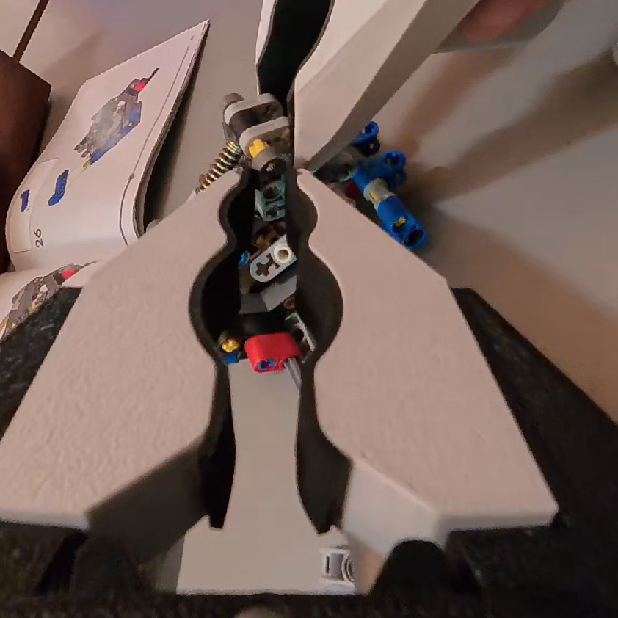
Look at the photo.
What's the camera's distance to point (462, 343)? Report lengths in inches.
3.5
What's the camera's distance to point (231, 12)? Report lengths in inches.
10.9
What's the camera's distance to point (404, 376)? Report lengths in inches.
3.3
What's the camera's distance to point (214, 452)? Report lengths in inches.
2.9
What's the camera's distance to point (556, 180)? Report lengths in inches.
6.2
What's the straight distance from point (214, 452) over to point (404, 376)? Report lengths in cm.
2.8
